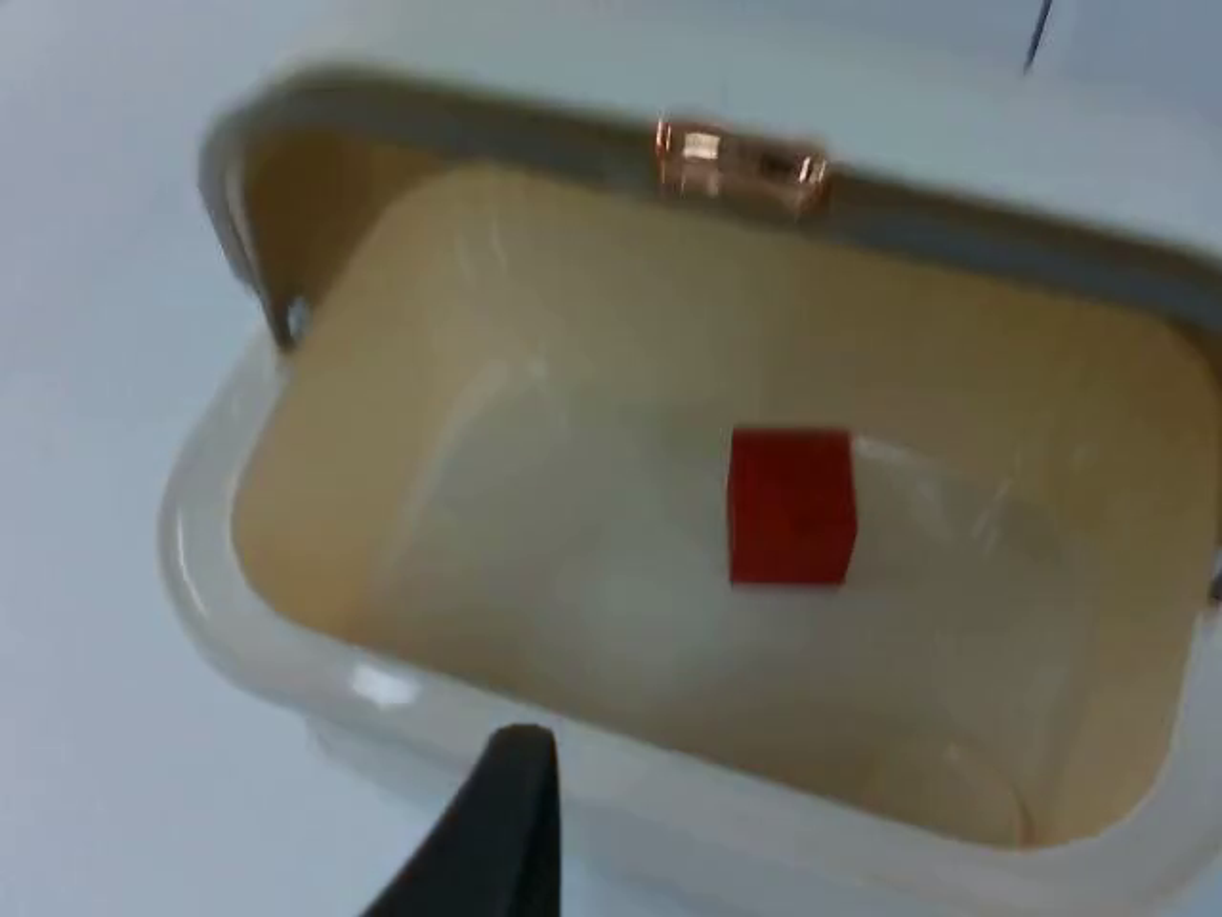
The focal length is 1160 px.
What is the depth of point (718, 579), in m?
0.506
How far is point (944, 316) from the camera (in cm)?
45.3
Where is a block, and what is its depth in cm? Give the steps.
Position in the image: (789, 503)
Edge pixels: (792, 428), (792, 583)
Span in pixels = 583 - 428 = 155 px
Physical span ≈ 6.5 cm
Depth = focal length · physical span / span in pixels = 1160 · 6.5 / 155 = 48.6 cm
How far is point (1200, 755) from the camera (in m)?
0.330
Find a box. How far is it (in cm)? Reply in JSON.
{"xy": [210, 572], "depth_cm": 37.6}
